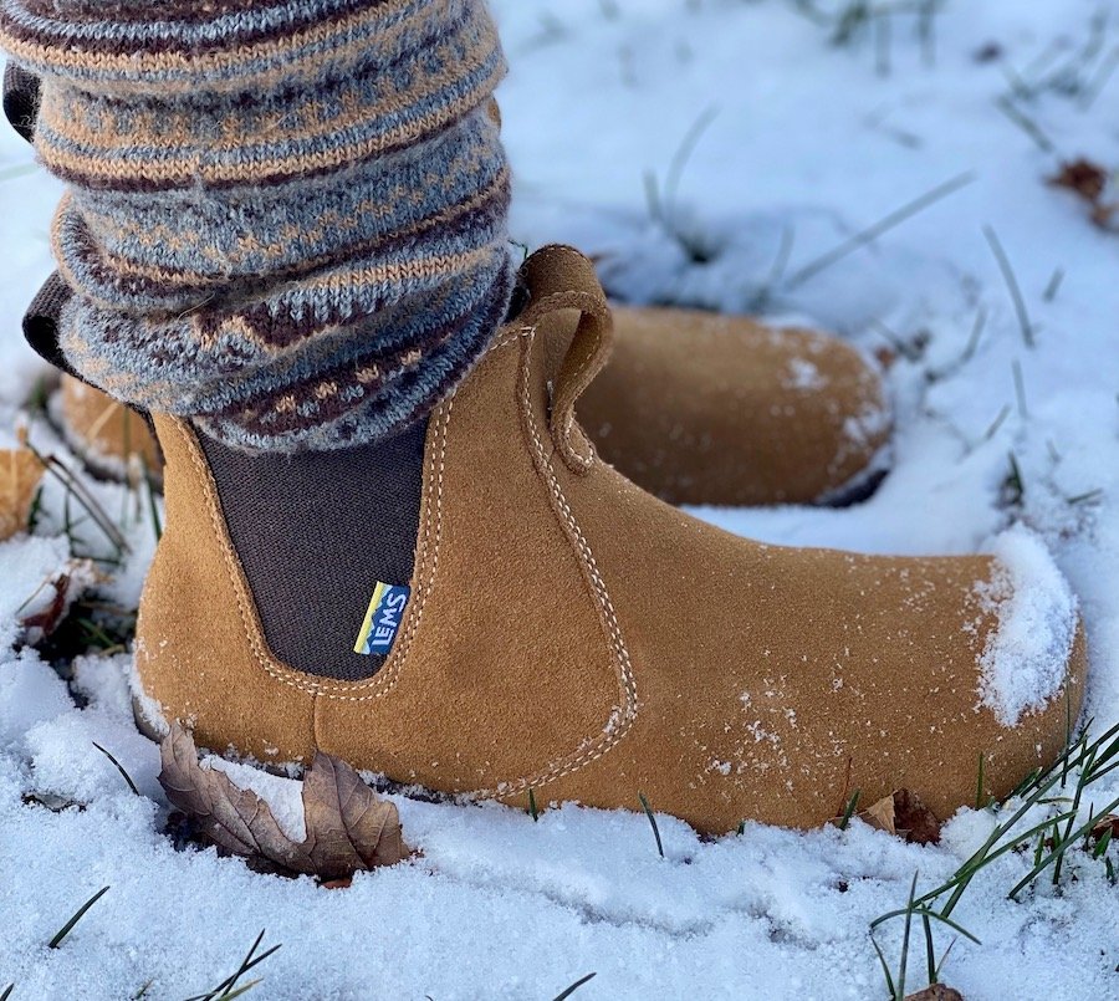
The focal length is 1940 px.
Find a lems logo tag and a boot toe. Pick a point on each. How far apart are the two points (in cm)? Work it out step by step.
Lems logo tag: at (383, 621), depth ≈ 53.8 cm
Boot toe: at (736, 410), depth ≈ 73.2 cm
Offset in the image plane ≈ 13.3 cm
Depth offset = 73.2 - 53.8 = 19.4 cm
Distance = √(offset in the image plane² + depth offset²) = √(13.3² + 19.4²) = 23.5 cm
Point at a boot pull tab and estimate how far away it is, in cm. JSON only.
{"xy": [588, 340], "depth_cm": 54.2}
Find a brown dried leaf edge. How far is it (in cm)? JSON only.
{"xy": [259, 831], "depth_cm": 54.6}
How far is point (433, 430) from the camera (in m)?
0.52
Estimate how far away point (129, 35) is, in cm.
46.2
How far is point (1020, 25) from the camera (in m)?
0.99
